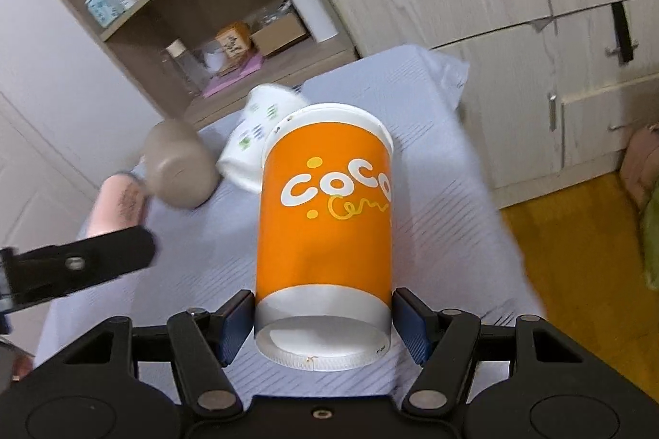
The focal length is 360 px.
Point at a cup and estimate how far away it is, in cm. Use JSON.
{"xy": [325, 229], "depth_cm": 12.8}
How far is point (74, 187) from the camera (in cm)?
135.0
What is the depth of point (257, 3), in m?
0.832
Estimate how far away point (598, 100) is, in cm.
60.5
